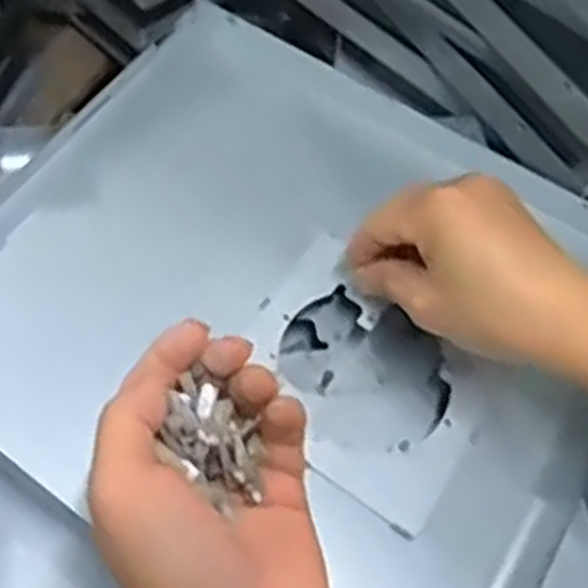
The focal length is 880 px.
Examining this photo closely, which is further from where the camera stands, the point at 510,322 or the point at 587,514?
the point at 587,514

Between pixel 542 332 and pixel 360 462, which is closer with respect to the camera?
pixel 542 332

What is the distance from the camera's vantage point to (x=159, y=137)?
57.5 cm

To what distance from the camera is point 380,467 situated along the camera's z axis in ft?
1.60

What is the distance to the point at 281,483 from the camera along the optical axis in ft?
1.21

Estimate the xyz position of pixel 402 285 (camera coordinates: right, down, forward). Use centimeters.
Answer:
(5.6, -0.6, 48.9)

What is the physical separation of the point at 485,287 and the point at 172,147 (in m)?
0.23

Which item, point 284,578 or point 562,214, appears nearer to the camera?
point 284,578

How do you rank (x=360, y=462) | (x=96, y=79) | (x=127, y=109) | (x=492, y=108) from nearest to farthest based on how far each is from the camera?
(x=360, y=462) < (x=127, y=109) < (x=492, y=108) < (x=96, y=79)

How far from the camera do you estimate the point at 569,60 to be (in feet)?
1.94

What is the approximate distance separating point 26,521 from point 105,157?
0.23 meters

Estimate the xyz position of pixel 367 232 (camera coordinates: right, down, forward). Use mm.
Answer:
(38, -34, 488)

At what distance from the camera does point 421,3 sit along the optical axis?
624 mm

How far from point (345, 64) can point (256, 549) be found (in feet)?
1.60

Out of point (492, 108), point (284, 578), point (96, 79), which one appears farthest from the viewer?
point (96, 79)

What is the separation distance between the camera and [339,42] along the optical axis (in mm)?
710

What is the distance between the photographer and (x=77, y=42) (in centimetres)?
88.3

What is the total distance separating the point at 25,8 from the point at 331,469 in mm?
592

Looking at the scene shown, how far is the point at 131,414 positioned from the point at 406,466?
0.644ft

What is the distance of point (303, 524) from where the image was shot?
36.0cm

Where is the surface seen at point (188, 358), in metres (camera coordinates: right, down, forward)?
(-0.045, 0.027, 0.373)

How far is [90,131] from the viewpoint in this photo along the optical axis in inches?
21.87

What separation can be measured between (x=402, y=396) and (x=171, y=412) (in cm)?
20.5
